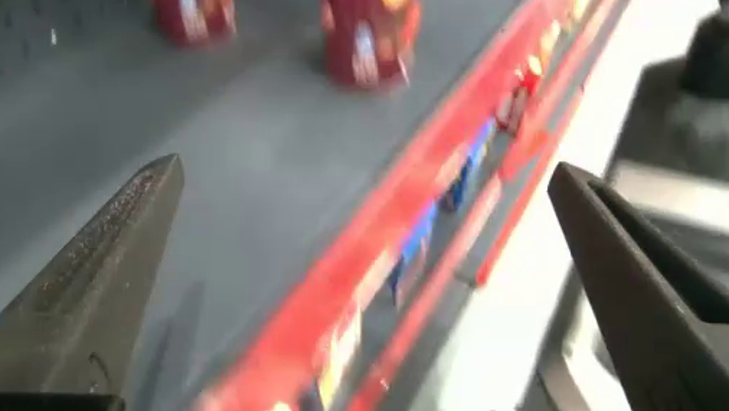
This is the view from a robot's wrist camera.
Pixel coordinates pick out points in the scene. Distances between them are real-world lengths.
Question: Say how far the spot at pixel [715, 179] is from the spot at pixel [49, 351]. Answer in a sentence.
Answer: From the spot at pixel [715, 179] to the spot at pixel [49, 351] it is 21.9 inches.

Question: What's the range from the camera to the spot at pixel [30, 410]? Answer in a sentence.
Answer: The z-distance from the camera to the spot at pixel [30, 410] is 2.3 inches.

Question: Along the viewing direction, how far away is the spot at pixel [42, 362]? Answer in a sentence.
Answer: Along the camera's viewing axis, the spot at pixel [42, 362] is 2.6 inches out.

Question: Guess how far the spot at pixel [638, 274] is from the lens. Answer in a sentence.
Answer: The distance from the camera to the spot at pixel [638, 274] is 3.7 inches.

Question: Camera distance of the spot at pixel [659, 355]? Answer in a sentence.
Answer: The image puts the spot at pixel [659, 355] at a depth of 3.4 inches.

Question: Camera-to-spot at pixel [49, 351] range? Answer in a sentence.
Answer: The range from the camera to the spot at pixel [49, 351] is 2.6 inches.

